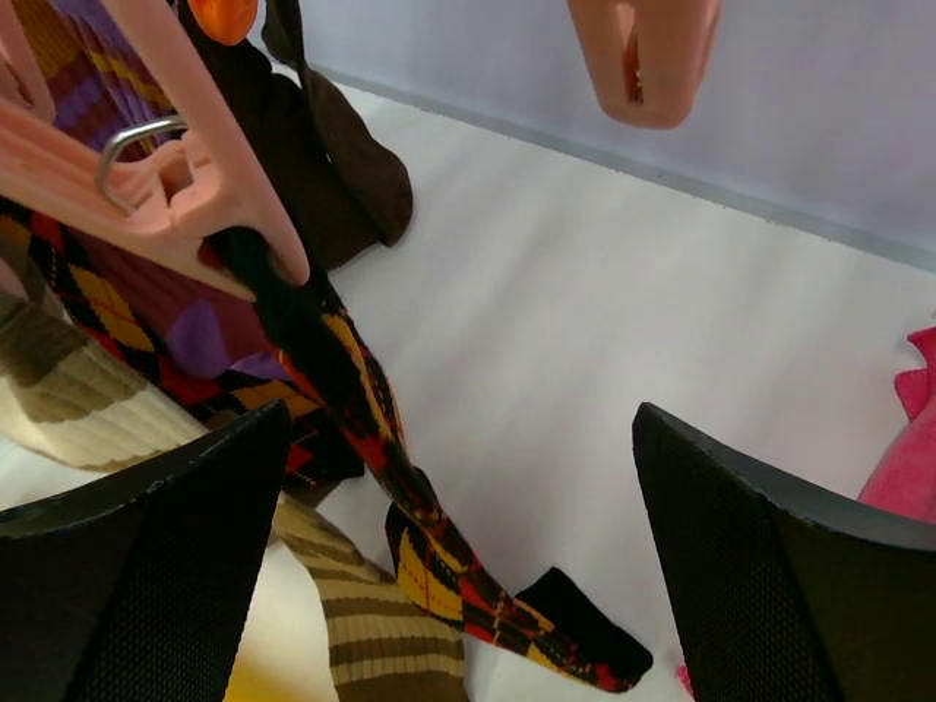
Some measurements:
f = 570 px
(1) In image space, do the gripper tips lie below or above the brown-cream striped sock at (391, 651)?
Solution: above
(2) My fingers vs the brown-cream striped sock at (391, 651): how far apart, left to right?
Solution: 0.037 meters to the left
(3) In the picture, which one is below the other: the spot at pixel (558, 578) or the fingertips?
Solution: the spot at pixel (558, 578)
